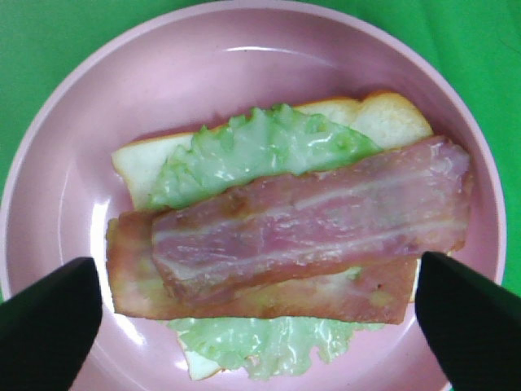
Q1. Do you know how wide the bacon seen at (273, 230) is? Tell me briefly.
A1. I'd put it at 4.3 cm.

